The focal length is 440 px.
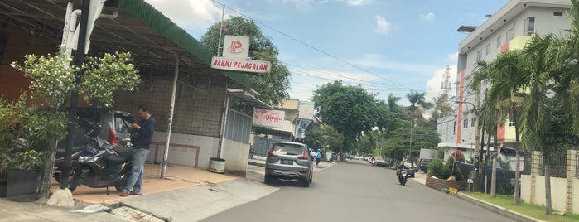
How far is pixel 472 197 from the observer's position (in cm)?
1909

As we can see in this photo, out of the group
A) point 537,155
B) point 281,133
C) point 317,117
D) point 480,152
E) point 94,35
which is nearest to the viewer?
point 94,35

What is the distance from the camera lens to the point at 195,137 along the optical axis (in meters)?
17.1

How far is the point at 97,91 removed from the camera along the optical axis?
7.24 m

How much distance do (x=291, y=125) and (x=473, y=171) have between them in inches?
1080

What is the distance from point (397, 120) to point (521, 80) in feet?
190

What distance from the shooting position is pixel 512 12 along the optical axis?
34.6m

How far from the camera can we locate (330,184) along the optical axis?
19688 millimetres

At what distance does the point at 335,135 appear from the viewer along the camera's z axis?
62219 millimetres

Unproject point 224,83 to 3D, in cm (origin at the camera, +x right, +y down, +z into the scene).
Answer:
(-257, -109, 1709)

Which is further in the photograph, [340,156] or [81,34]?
[340,156]

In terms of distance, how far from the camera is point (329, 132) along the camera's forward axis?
62.1 m

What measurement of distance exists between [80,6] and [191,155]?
9.60m

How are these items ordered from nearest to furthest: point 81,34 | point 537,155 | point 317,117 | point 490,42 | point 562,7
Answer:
point 81,34, point 537,155, point 562,7, point 490,42, point 317,117

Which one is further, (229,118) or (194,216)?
(229,118)

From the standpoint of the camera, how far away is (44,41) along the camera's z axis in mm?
13617

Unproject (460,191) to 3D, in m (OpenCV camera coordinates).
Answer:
(9.08, 4.30, 23.17)

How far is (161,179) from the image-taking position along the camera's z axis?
12.2 m

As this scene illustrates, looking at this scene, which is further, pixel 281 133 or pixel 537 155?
pixel 281 133

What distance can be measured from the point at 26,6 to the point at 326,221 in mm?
8092

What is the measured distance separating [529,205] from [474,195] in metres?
4.01

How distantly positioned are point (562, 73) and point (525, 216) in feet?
13.8

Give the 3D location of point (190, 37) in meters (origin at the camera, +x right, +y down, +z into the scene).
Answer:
(-2.68, -1.97, 11.73)
